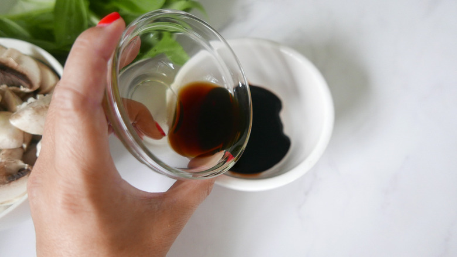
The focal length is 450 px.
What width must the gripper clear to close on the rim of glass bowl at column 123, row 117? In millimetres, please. approx. 79 mm
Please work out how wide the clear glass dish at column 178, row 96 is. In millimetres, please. approx. 81 mm
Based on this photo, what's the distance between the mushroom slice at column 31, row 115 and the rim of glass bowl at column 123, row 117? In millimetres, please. approx. 91 mm
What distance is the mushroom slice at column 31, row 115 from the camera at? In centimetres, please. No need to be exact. approx. 27 cm
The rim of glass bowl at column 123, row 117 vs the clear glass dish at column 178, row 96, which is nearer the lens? the rim of glass bowl
